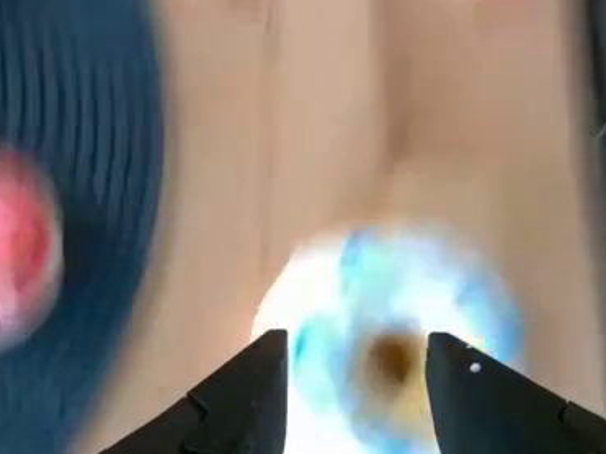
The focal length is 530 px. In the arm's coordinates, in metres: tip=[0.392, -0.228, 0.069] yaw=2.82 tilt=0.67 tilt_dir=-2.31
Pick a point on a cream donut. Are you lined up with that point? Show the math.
Cream donut: at (384, 358)
Where the gripper would land, going straight down: (297, 375)
Error right in the image ~ 0.029 m
Error up in the image ~ 0.005 m
Image right, in the arm's axes = (cos(yaw), sin(yaw)) = (cos(2.82), sin(2.82)) = (-0.949, 0.316)
Image up, in the arm's axes = (-sin(yaw), cos(yaw)) = (-0.316, -0.949)
Move = error right * image right + error up * image up = 0.029 * (-0.949, 0.316) + 0.005 * (-0.316, -0.949) = (-0.029, 0.004) m
Target = tip + move = (0.392, -0.228) + (-0.029, 0.004) = (0.363, -0.224) m
Length of the move = sqrt((-0.029)**2 + 0.004**2) = 0.029 m
Lined up (within 0.02 m)? 0.029 >= 0.02, so no
